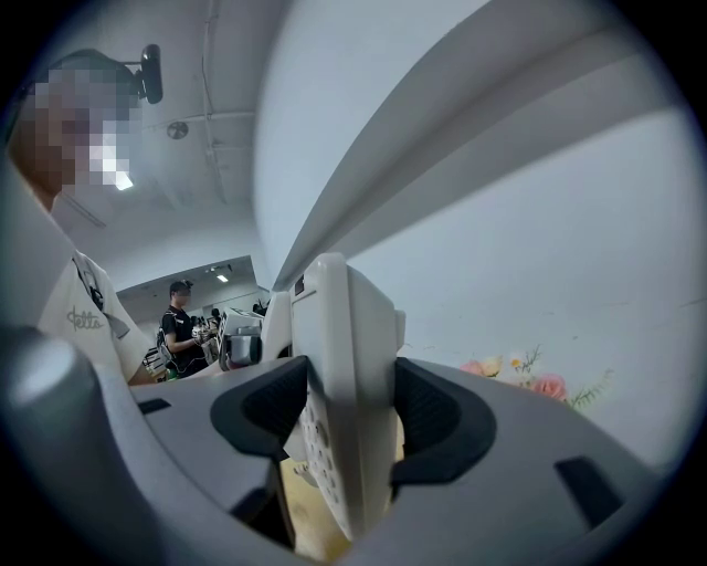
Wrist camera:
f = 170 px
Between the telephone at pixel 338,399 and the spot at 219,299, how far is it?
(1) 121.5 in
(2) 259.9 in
2
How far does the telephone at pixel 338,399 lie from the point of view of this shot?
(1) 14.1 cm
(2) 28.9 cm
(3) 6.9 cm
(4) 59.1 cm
3
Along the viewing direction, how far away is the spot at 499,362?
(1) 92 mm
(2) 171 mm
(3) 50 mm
2
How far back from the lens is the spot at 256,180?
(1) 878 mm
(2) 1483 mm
2
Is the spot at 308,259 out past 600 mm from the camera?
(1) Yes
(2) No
1
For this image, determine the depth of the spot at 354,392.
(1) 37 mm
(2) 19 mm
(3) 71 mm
3
